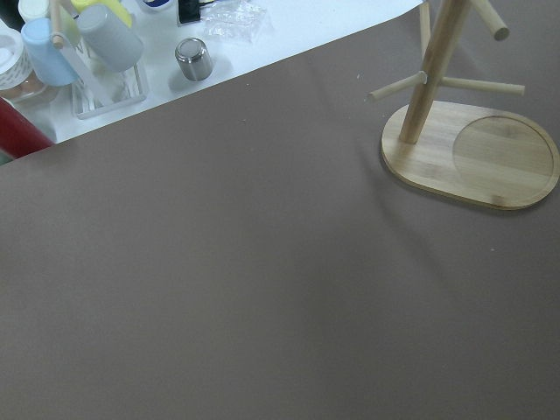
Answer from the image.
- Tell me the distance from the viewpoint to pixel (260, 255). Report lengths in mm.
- ~506 mm
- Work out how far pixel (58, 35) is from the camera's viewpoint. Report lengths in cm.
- ~58 cm
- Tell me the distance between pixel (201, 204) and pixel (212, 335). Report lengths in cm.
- ~17 cm
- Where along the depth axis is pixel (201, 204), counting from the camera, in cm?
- ~54 cm
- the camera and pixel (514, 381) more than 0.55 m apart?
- no
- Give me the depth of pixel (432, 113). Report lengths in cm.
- ~54 cm
